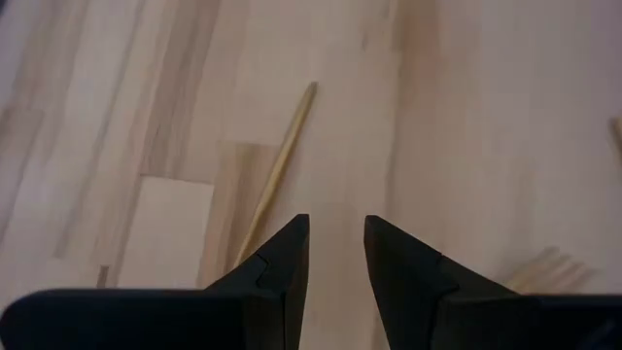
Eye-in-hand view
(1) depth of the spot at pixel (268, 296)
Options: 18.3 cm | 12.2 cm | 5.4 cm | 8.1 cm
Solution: 5.4 cm
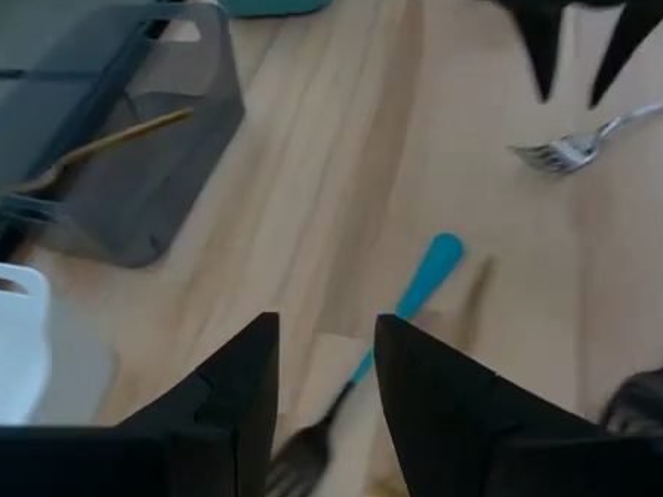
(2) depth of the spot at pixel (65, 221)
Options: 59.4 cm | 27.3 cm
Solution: 27.3 cm
